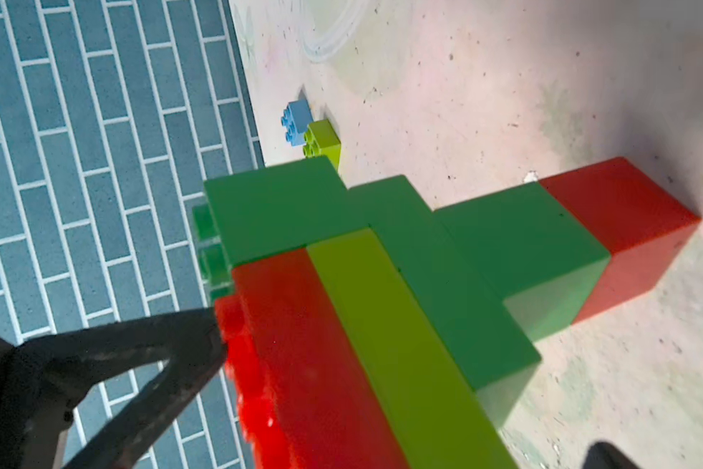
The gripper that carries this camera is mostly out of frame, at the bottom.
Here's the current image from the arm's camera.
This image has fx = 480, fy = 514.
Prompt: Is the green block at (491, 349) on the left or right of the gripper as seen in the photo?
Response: Right.

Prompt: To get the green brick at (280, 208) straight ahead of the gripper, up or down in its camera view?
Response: Up.

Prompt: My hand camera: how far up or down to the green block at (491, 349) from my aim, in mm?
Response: Up: 8 millimeters.

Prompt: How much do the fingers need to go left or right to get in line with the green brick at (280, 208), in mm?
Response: Left: 19 millimeters.

